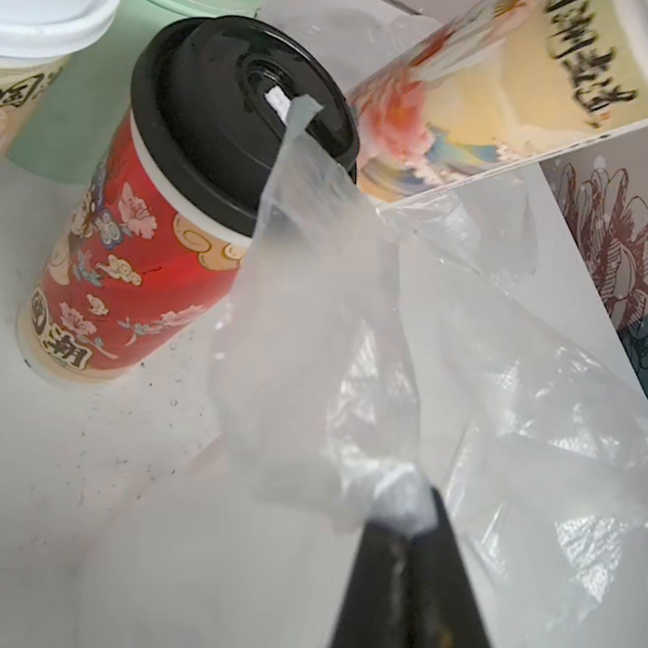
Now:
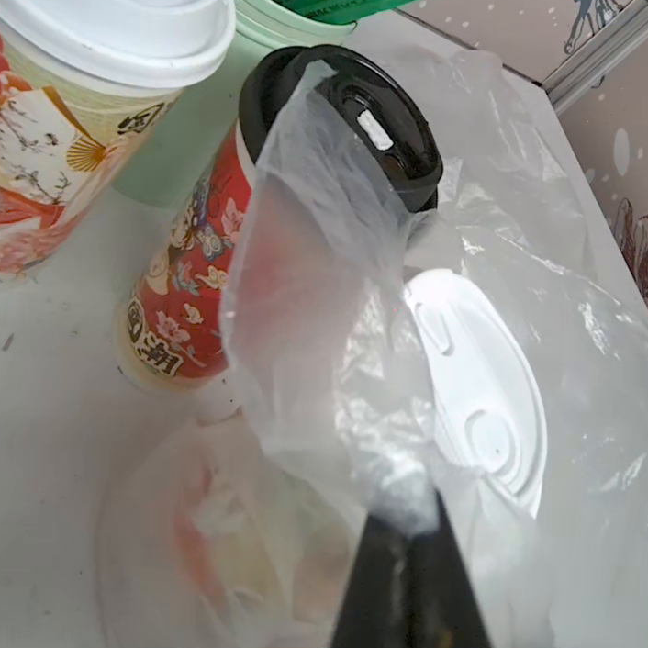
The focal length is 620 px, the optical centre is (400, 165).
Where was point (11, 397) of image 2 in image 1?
out of view
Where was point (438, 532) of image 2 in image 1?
on the gripper
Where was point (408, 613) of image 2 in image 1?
on the gripper
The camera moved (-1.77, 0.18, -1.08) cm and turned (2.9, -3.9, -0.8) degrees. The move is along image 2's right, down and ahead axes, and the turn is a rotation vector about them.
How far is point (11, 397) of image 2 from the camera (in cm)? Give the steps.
Match in image 1: out of view, so can't triangulate
Estimated depth ≈ 27.1 cm
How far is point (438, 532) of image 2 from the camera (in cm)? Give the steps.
Match in image 1: it moves with the camera, so can't triangulate
Estimated depth ≈ 8.3 cm
